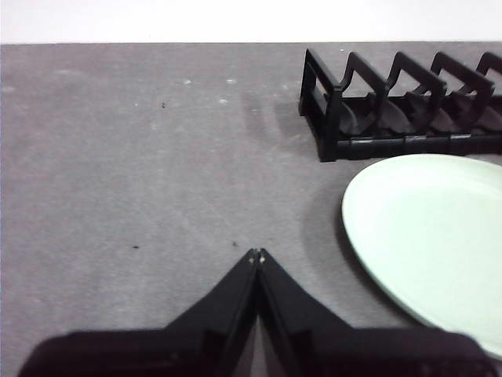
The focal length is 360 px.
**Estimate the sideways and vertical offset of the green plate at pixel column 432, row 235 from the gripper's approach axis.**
0.139 metres right, 0.062 metres down

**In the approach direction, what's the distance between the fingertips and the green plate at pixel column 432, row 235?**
0.138 metres

